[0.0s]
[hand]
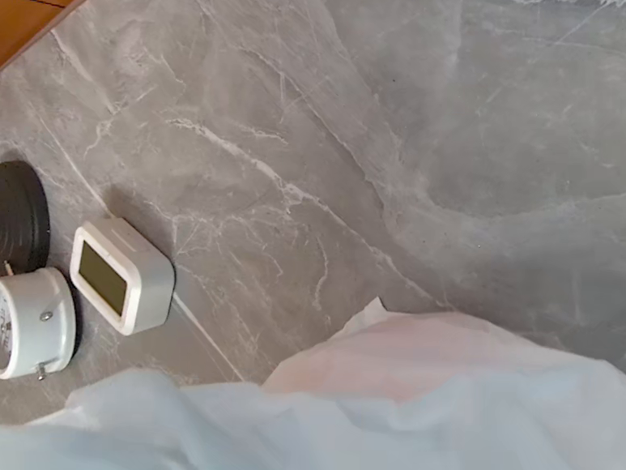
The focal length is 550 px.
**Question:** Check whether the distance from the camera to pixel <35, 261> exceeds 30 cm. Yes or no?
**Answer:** Yes.

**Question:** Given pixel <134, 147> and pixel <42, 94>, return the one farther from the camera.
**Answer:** pixel <42, 94>

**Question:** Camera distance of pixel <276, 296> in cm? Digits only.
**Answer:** 36.9

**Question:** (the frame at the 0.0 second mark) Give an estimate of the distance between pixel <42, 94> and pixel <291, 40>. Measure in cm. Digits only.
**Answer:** 31.6

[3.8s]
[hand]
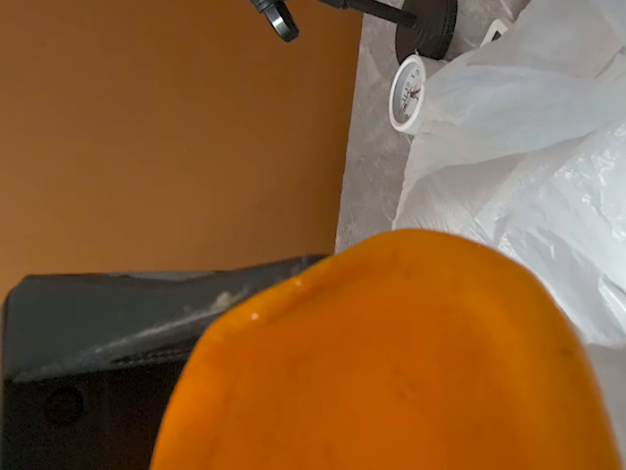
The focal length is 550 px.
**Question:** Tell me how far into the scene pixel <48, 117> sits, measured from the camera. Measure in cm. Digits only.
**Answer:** 72.3

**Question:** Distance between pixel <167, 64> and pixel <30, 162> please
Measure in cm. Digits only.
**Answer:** 19.4

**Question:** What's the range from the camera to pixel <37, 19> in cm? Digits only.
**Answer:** 71.1

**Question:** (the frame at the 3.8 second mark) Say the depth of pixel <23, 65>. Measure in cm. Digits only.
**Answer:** 71.0

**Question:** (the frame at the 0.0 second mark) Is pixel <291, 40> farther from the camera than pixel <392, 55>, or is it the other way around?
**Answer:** pixel <291, 40>

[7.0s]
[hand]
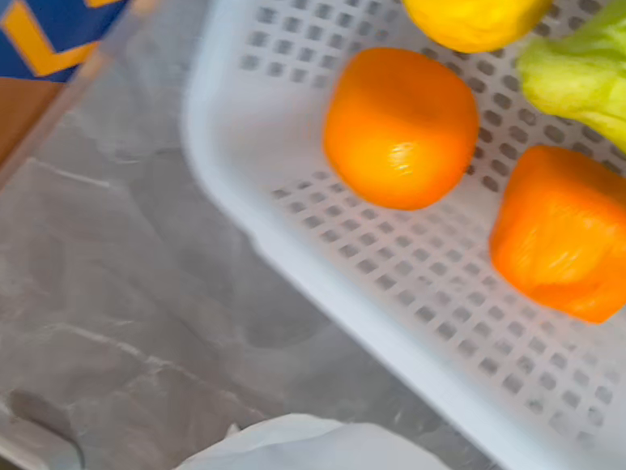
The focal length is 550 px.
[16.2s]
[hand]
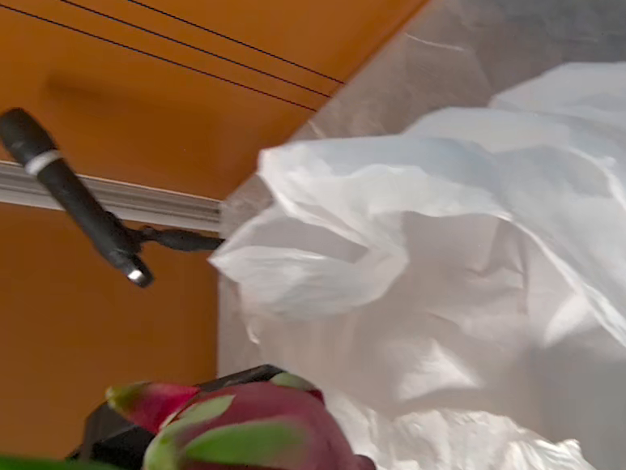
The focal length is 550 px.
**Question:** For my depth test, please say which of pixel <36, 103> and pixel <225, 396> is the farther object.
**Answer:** pixel <36, 103>

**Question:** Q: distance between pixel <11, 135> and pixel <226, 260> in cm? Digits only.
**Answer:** 50.9

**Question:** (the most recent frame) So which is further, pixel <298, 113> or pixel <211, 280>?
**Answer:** pixel <211, 280>

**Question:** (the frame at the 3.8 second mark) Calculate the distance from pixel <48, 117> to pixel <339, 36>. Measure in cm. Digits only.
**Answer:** 39.8

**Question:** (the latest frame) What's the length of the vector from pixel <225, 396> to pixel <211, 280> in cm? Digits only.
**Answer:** 79.4

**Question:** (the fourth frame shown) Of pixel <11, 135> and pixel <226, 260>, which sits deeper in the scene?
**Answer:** pixel <11, 135>

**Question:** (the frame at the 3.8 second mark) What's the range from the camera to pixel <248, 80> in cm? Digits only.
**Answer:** 79.4

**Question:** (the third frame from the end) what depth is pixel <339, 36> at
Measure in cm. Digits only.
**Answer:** 83.1

